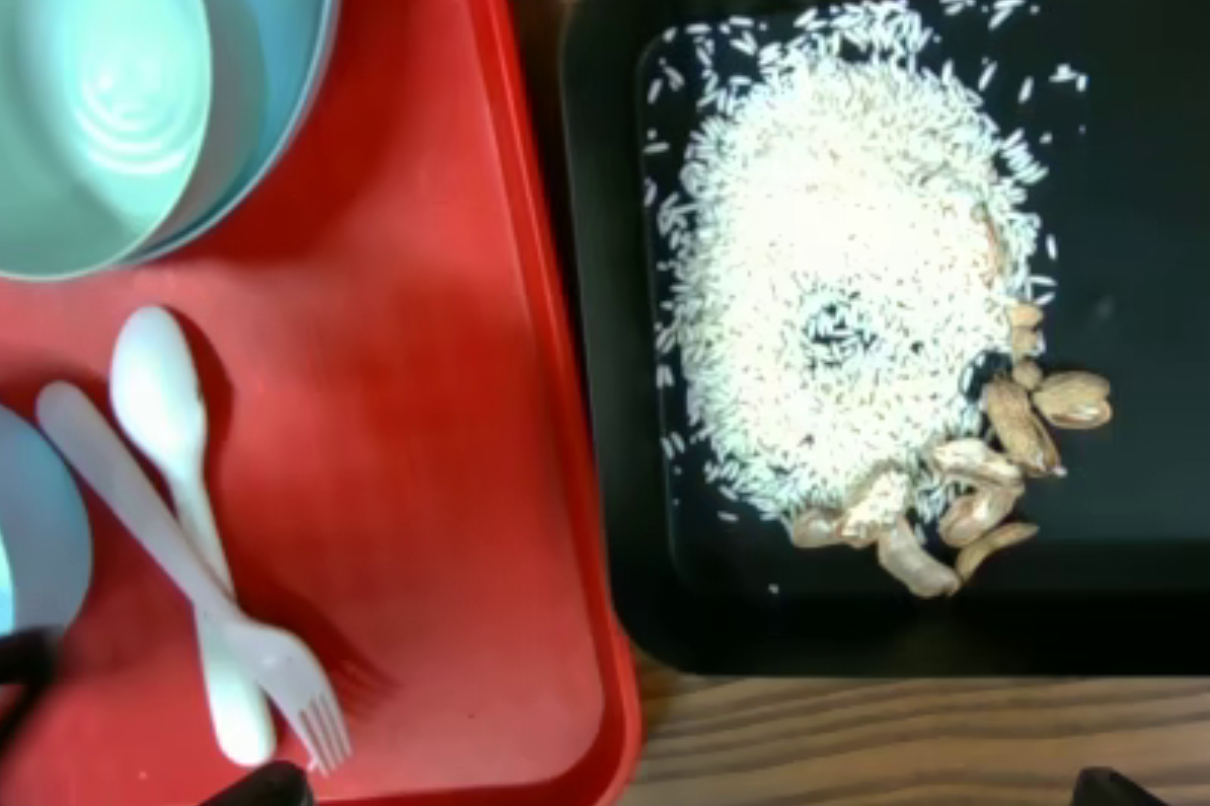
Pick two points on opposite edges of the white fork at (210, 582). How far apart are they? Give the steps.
Physical size ≈ 15.6 cm
Edge pixels: (51, 387), (349, 753)
Size in the image = √((349 − 51)² + (753 − 387)²) = 472 px
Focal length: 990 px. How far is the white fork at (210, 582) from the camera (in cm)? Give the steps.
Distance from the camera = focal length × physical size / size in the image = 990 × 15.6 / 472 = 32.7 cm
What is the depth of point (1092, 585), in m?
0.284
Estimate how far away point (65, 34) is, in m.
0.301
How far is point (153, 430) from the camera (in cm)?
31.9
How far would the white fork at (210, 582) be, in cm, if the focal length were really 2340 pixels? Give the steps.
Distance from the camera = focal length × physical size / size in the image = 2340 × 15.6 / 472 = 77.3 cm
